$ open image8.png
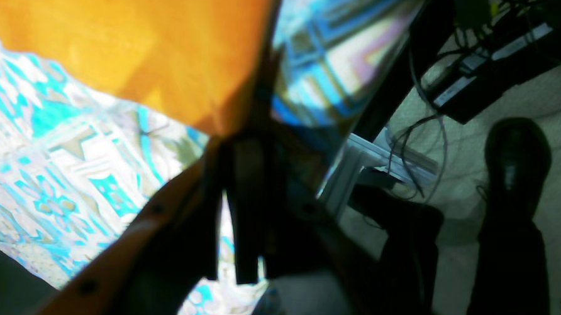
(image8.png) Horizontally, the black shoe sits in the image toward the right.
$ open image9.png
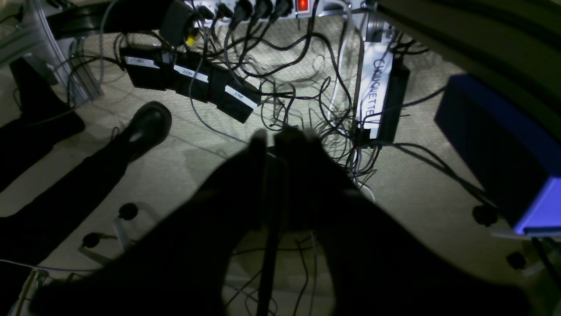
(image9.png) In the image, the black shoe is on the left.
